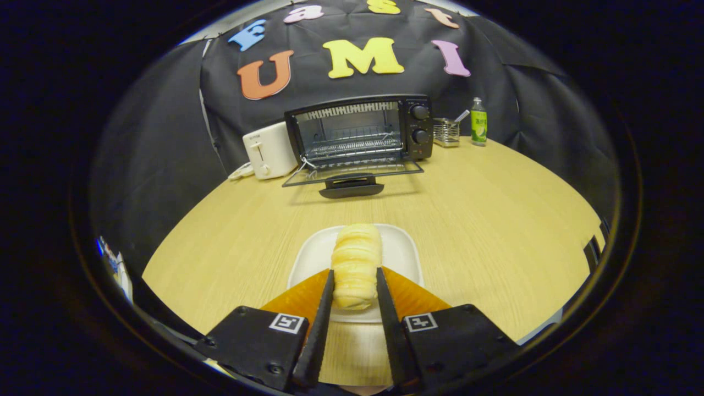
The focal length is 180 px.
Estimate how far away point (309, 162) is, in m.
0.395
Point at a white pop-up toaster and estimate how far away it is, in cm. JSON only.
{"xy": [268, 150], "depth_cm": 40.6}
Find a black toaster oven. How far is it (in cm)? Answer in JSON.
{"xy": [359, 132], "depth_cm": 55.9}
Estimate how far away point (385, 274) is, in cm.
13.1
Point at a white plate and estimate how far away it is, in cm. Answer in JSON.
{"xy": [406, 247], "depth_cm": 19.3}
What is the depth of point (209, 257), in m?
0.211
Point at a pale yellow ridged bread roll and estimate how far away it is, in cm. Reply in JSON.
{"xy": [356, 259], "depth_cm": 14.5}
